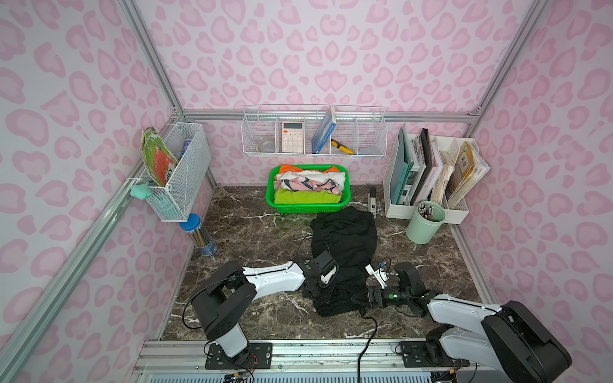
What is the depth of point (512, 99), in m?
0.83
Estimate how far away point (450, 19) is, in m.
0.76
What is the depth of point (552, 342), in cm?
43.0
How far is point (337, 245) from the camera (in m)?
1.00
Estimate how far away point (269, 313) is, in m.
0.83
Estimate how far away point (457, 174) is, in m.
1.04
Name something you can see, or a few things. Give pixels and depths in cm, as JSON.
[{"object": "blue lidded pencil tube", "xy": [200, 236], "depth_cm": 88.5}, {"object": "green red snack packet", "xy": [160, 161], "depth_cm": 77.7}, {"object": "bundle of pencils in cup", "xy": [426, 211], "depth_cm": 90.5}, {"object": "white orange calculator", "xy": [292, 132], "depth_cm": 96.4}, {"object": "folded clothes in basket", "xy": [293, 184], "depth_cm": 106.1}, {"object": "white book organizer box", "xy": [426, 177], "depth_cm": 90.4}]
